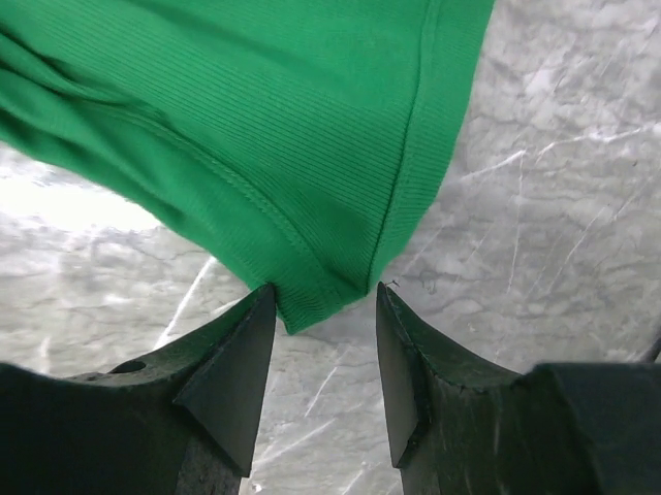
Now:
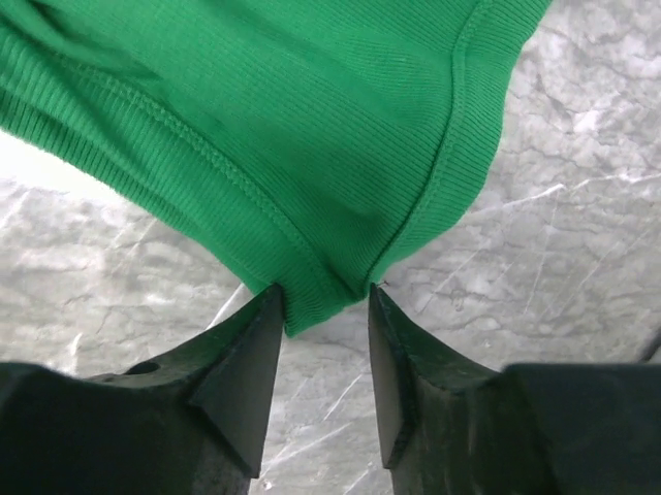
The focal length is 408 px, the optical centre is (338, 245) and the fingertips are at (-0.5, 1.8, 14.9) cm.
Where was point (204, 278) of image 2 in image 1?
[158, 275]
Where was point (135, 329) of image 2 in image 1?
[100, 329]
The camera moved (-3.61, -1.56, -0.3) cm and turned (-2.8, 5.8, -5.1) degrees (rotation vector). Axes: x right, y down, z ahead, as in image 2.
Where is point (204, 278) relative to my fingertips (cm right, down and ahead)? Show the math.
Match in image 1: (158, 275)
Lens distortion: small
Without the rotation = (158, 275) rotated by (2.8, -5.8, 5.1) degrees = (105, 237)
Disparity in x = 105 - 204 = -99 px
Pixels from centre = 105 - 338 = -233 px
Depth = (focal length · move right - pixels from centre · move ahead) / disparity = (408 · (-3.61) - (-233) · (-0.3)) / (-99) = (-1472.88 - 69.9) / (-99) = -1542.78 / (-99) = 15.6 cm
Right of the camera = (x - centre x) · depth / focal length = (204 - 338) · 15.6 / 408 = -5.1 cm
Down from the camera = (y - centre y) · depth / focal length = (278 - 245) · 15.6 / 408 = 1.3 cm
Offset = (right, down, depth) - fingertips = (-5.1, 1.3, 15.6) - (-0.5, 1.8, 14.9) = (-4.6, -0.5, 0.7) cm
Between the fingers? maybe
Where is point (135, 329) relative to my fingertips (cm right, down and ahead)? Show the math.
Match in image 1: (100, 329)
Lens distortion: small
Without the rotation = (100, 329) rotated by (2.8, -5.8, 5.1) degrees = (37, 289)
Disparity in x = 37 - 135 = -98 px
Pixels from centre = 37 - 338 = -301 px
Depth = (focal length · move right - pixels from centre · move ahead) / disparity = (408 · (-3.61) - (-301) · (-0.3)) / (-98) = (-1472.88 - 90.3) / (-98) = -1563.18 / (-98) = 16.0 cm
Right of the camera = (x - centre x) · depth / focal length = (135 - 338) · 16.0 / 408 = -8.0 cm
Down from the camera = (y - centre y) · depth / focal length = (329 - 245) · 16.0 / 408 = 3.3 cm
Offset = (right, down, depth) - fingertips = (-8.0, 3.3, 16.0) - (-0.5, 1.8, 14.9) = (-7.5, 1.5, 1.1) cm
Between the fingers? no
